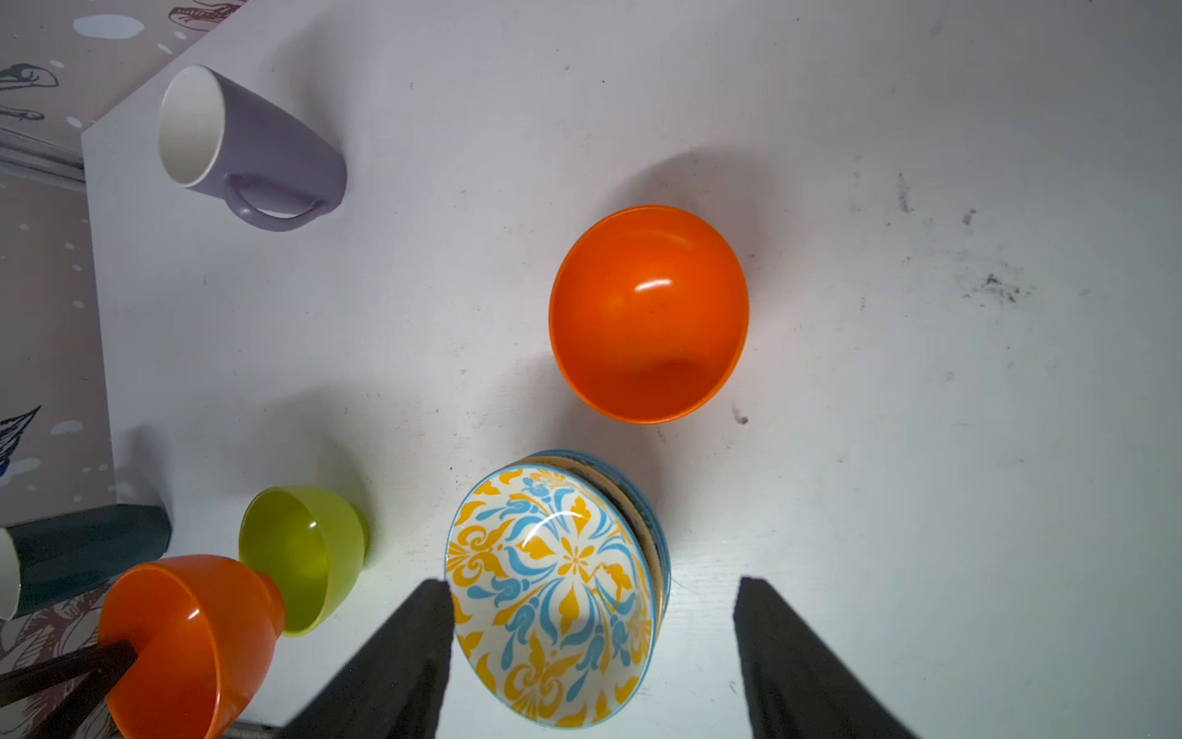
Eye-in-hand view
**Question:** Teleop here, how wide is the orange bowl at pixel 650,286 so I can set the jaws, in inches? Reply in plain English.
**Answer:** I'd estimate 4.4 in.

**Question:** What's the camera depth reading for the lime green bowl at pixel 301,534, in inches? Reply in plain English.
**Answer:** It's 14.7 in away.

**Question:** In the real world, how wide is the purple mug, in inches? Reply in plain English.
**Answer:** That'd be about 3.1 in.

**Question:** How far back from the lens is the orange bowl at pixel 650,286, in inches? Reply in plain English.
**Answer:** The orange bowl at pixel 650,286 sits about 10.6 in away.

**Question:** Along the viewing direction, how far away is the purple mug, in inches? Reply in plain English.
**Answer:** Estimated at 11.6 in.

